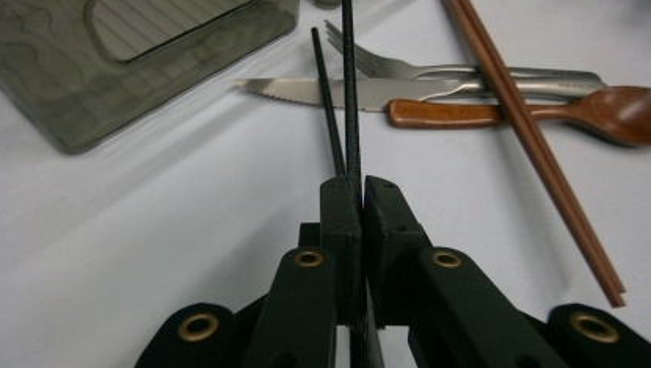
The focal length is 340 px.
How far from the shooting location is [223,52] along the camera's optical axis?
17.8cm

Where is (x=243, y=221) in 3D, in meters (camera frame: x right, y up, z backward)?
(-0.035, -0.016, -0.147)

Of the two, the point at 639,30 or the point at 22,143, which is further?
the point at 639,30

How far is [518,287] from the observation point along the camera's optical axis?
147mm

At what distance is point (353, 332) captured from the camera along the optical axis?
84mm

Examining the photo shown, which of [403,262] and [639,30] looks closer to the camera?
[403,262]

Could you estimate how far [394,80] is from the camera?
0.196 m

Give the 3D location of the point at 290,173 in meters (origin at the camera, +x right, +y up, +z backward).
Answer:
(-0.016, 0.005, -0.162)

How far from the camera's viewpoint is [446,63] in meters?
0.218

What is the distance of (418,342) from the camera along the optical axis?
7.4 cm

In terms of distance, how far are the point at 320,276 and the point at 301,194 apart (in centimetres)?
9.2

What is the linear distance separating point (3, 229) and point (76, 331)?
0.053 m

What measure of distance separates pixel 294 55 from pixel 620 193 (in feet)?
0.644

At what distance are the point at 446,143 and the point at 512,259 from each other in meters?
0.067

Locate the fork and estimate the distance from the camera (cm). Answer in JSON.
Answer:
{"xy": [432, 69], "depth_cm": 20.6}

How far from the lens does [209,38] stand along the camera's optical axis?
0.164m

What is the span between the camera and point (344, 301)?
0.260 ft

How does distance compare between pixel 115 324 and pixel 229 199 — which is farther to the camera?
pixel 229 199

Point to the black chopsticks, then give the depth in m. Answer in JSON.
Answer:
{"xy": [352, 97], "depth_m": 0.134}
